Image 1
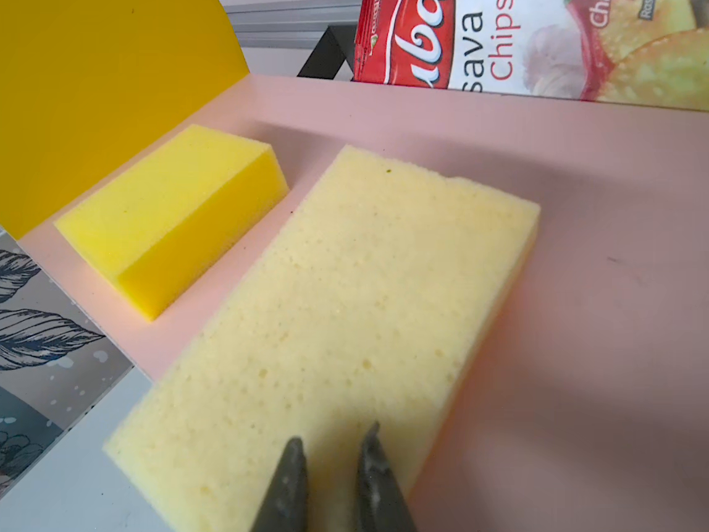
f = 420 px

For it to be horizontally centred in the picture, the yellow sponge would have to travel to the right.
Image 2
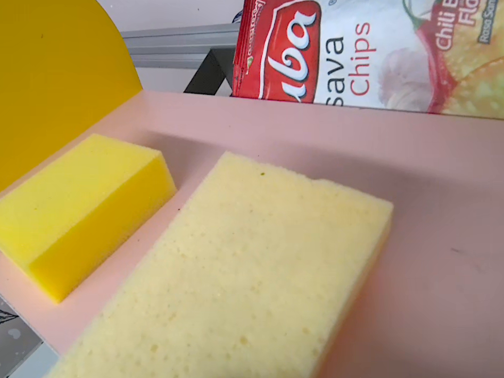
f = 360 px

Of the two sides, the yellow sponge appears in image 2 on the left.
